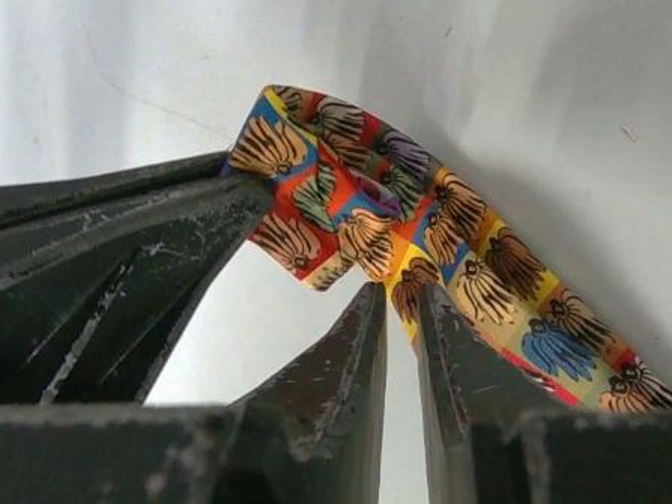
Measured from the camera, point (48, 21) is 36.8 centimetres away.
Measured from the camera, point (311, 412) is 7.9 centimetres away.
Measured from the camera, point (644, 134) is 14.0 centimetres away.
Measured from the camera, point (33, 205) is 14.9 centimetres away.
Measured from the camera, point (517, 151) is 16.6 centimetres away.
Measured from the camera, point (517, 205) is 16.9 centimetres away.
